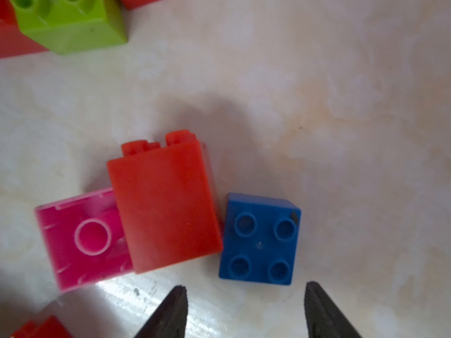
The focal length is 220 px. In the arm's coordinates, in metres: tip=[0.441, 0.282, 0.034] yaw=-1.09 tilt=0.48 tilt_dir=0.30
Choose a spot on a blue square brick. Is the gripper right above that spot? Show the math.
Blue square brick: pixel (259, 239)
Where the gripper would land: (243, 275)
Gap right in the picture ≈ 0.005 m
Gap up in the picture ≈ 0.023 m
Picture right, in the arm's axes = (cos(yaw), sin(yaw)) = (cos(-1.09), sin(-1.09)) = (0.462, -0.887)
Picture up, in the arm's axes = (-sin(yaw), cos(yaw)) = (0.887, 0.462)
Move = gap right · picture right + gap up · picture up = 0.005 · (0.462, -0.887) + 0.023 · (0.887, 0.462) = (0.023, 0.006) m
New position = tip + move = (0.441, 0.282) + (0.023, 0.006) = (0.464, 0.288) m
Distance to move = √(0.023² + 0.006²) = 0.024 m
Lined up (within 0.02 m)? 0.024 ≥ 0.02, so no
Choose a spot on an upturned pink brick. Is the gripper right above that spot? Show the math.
Upturned pink brick: pixel (87, 239)
Where the gripper would land: (243, 275)
Gap right in the picture ≈ -0.064 m
Gap up in the picture ≈ 0.024 m
Picture right, in the arm's axes = (cos(yaw), sin(yaw)) = (cos(-1.09), sin(-1.09)) = (0.462, -0.887)
Picture up, in the arm's axes = (-sin(yaw), cos(yaw)) = (0.887, 0.462)
Move = gap right · picture right + gap up · picture up = -0.064 · (0.462, -0.887) + 0.024 · (0.887, 0.462) = (-0.008, 0.068) m
New position = tip + move = (0.441, 0.282) + (-0.008, 0.068) = (0.433, 0.350) m
Distance to move = √((-0.008)² + 0.068²) = 0.068 m
Lined up (within 0.02 m)? 0.068 ≥ 0.02, so no
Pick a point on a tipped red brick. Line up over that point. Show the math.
Tipped red brick: pixel (164, 207)
Where the gripper would land: (243, 275)
Gap right in the picture ≈ -0.031 m
Gap up in the picture ≈ 0.038 m
Picture right, in the arm's axes = (cos(yaw), sin(yaw)) = (cos(-1.09), sin(-1.09)) = (0.462, -0.887)
Picture up, in the arm's axes = (-sin(yaw), cos(yaw)) = (0.887, 0.462)
Move = gap right · picture right + gap up · picture up = -0.031 · (0.462, -0.887) + 0.038 · (0.887, 0.462) = (0.019, 0.045) m
New position = tip + move = (0.441, 0.282) + (0.019, 0.045) = (0.460, 0.327) m
Distance to move = √(0.019² + 0.045²) = 0.049 m
Lined up before the move (within 0.02 m)? 0.049 ≥ 0.02, so no
